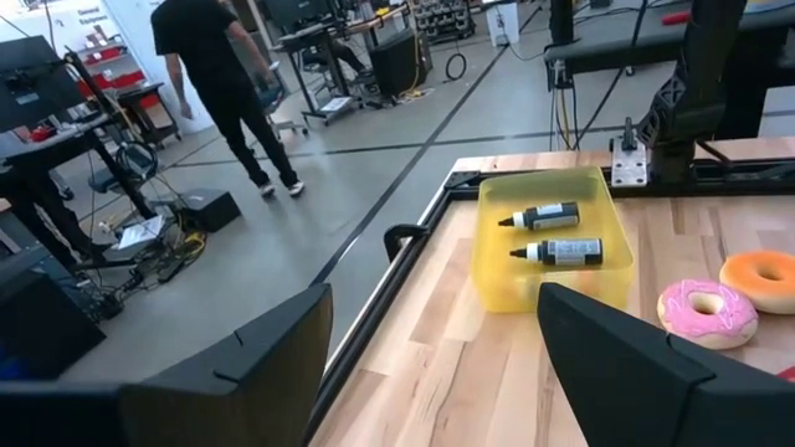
Before approaching the pink donut, how far must I move horizontally and vertically to be lined up?
Translate 0.312m right and 0.172m down.
Report the depth value at the yellow tray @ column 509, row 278.
0.486m from the camera.
How far off is the pink donut from whoever took this picture?
That's 0.423m.
Left of the end effector or right of it, where's the yellow tray?
Right for the yellow tray.
